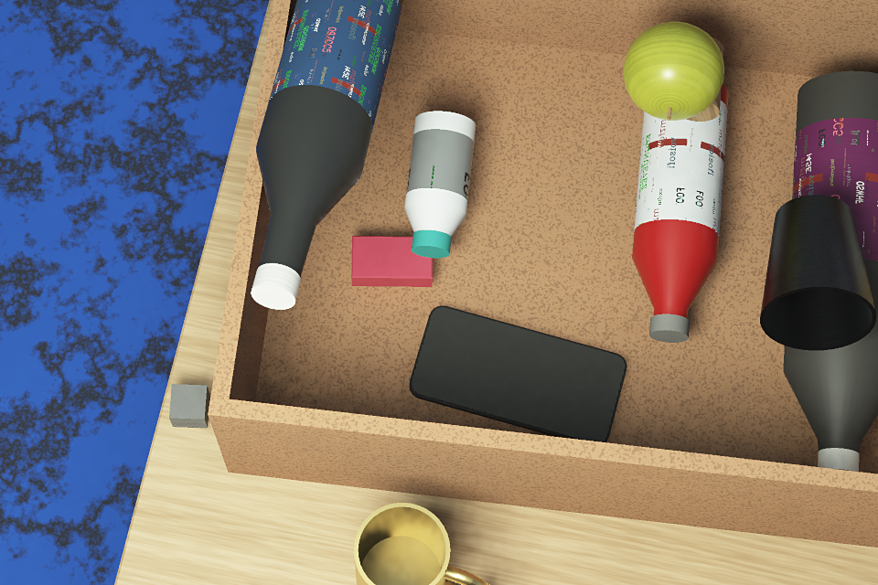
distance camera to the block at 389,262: 5 ft.
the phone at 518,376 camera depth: 5 ft.
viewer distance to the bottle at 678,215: 5 ft.
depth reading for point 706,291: 5 ft.
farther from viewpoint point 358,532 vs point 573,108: Point 573,108.
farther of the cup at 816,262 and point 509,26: Point 509,26.
